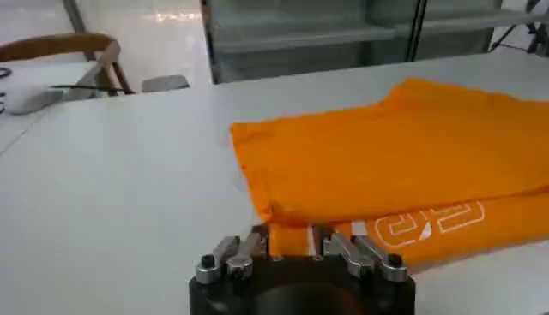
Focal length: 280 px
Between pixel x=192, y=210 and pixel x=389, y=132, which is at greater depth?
pixel x=389, y=132
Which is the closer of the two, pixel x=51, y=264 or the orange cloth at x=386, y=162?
pixel x=51, y=264
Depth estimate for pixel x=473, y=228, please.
25.8 cm
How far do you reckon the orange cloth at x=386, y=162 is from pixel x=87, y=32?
190.2 cm
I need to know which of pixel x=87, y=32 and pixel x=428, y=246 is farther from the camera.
pixel x=87, y=32
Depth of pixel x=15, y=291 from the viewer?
24.2 cm
